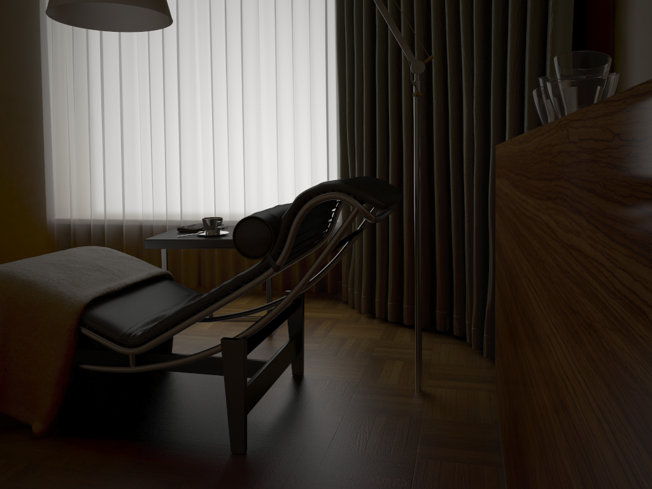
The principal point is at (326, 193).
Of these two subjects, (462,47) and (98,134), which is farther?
(98,134)

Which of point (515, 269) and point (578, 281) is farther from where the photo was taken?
point (515, 269)

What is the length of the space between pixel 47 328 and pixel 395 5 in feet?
6.98

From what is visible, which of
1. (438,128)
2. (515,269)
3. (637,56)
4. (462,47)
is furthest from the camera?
(438,128)

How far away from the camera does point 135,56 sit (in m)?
3.73

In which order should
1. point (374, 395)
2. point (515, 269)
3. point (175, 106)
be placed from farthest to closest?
point (175, 106) > point (374, 395) > point (515, 269)

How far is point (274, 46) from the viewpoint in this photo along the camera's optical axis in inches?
137

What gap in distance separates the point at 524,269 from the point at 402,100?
1.98m

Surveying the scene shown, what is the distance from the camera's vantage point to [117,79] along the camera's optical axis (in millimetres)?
3767

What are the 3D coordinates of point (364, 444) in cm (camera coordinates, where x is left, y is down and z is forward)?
(-12, 76, 170)

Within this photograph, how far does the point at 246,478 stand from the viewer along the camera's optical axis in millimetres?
1526

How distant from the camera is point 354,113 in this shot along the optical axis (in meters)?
3.13

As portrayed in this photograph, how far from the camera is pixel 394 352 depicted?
251cm

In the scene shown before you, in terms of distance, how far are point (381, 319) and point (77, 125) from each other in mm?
2421

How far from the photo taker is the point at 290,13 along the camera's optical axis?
3455 mm

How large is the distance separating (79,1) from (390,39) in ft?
4.91

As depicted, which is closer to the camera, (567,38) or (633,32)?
(633,32)

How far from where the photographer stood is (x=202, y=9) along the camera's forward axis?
356 centimetres

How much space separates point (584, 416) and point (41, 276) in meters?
1.85

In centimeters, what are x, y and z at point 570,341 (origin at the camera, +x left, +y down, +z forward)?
(-23, 14, 53)

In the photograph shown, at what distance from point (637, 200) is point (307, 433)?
65.0 inches

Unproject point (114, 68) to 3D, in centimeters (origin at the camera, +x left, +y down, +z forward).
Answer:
(141, -84, 376)

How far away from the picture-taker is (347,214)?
131 inches
